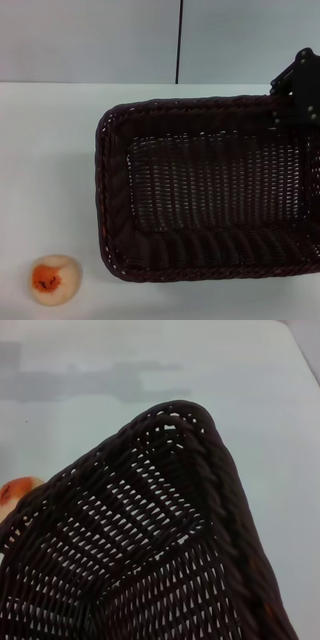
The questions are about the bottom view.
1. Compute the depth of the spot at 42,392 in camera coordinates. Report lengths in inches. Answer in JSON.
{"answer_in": 24.5}
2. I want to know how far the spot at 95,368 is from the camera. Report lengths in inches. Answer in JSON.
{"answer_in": 26.4}
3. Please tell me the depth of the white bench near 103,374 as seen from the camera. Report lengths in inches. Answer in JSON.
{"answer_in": 26.0}
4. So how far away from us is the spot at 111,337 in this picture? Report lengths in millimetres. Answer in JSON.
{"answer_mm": 733}
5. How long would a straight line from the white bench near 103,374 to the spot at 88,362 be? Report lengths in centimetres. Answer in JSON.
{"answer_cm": 3.5}
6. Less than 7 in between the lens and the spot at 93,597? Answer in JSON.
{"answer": false}
